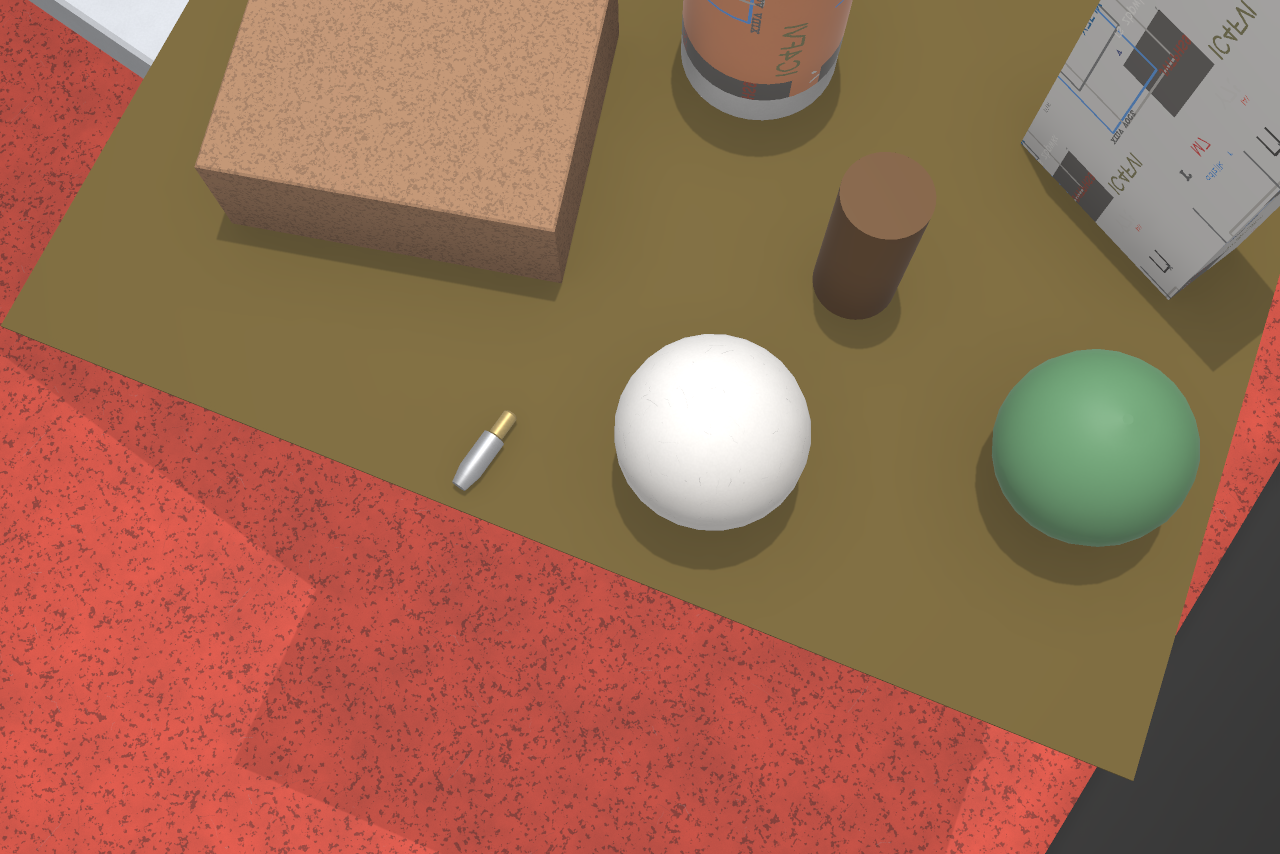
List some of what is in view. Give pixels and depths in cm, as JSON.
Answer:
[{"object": "plug", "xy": [483, 452], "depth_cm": 47.6}]

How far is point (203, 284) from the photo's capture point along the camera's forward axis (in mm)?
504

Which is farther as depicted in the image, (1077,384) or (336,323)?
(336,323)

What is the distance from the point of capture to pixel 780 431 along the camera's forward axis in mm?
426

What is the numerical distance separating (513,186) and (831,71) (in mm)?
142

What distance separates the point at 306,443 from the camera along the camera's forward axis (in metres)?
0.486

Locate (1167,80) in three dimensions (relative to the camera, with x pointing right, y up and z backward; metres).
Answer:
(0.169, 0.111, -0.426)

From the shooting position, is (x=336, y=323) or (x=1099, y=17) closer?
(x=1099, y=17)

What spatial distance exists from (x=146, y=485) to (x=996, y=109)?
1.011 metres

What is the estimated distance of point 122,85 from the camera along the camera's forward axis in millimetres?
1427

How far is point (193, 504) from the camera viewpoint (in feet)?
4.248

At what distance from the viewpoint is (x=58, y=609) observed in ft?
4.152

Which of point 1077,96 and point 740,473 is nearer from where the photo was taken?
point 740,473

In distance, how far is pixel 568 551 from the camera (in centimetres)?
47.4

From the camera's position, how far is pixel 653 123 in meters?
0.523

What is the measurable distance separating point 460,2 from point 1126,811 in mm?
876

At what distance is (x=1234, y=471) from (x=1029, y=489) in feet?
3.222

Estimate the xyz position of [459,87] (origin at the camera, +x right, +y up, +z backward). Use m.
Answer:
(-0.064, 0.121, -0.474)
